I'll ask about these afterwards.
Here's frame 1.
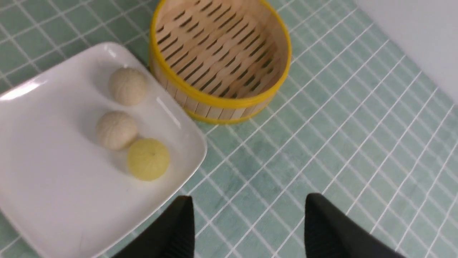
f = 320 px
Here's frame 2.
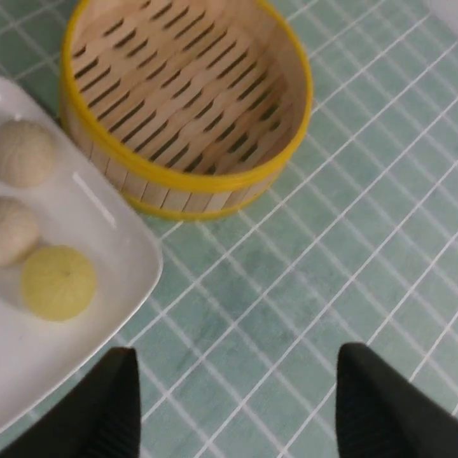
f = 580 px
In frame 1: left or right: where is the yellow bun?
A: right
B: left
B
